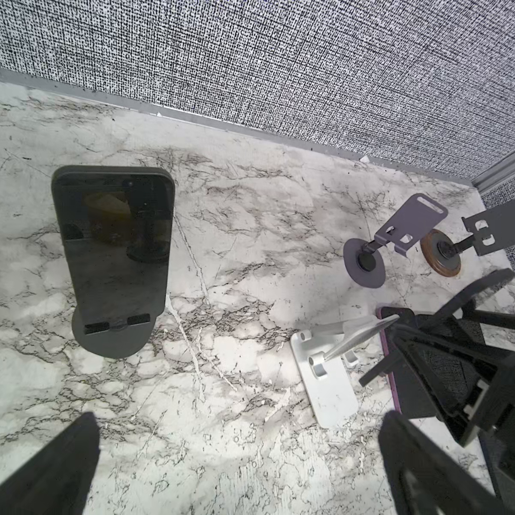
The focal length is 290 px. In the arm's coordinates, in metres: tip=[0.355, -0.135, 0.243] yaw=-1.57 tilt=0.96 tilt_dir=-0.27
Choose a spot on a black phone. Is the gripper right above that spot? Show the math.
Black phone: pixel (113, 202)
Going straight down, the gripper lands at: (155, 418)
Error right in the picture: about -0.057 m
Error up in the picture: about 0.117 m
Picture right, in the arm's axes = (cos(yaw), sin(yaw)) = (cos(-1.57), sin(-1.57)) = (0.001, -1.000)
Picture up, in the arm's axes = (-sin(yaw), cos(yaw)) = (1.000, 0.001)
Move = error right * picture right + error up * picture up = -0.057 * (0.001, -1.000) + 0.117 * (1.000, 0.001) = (0.117, 0.057) m
Target = tip + move = (0.355, -0.135) + (0.117, 0.057) = (0.472, -0.078) m
Length of the move = sqrt(0.117^2 + 0.057^2) = 0.130 m
Lined up (within 0.02 m)? 0.130 >= 0.02, so no
